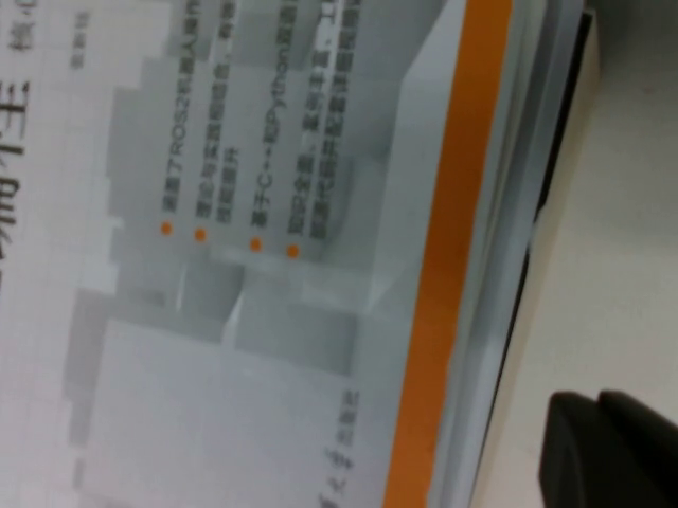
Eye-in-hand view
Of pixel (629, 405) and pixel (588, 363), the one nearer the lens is pixel (629, 405).
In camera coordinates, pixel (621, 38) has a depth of 193 mm.
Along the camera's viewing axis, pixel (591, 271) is 201 mm out.
